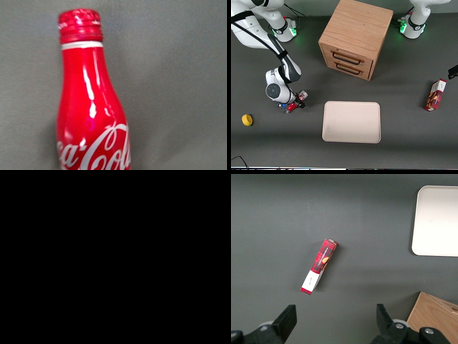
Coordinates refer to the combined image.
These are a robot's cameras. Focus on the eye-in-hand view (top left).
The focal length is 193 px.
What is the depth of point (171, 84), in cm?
15.8
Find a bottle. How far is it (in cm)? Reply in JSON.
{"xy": [92, 134], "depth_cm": 11.3}
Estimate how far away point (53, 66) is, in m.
0.145
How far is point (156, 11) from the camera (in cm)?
14.4
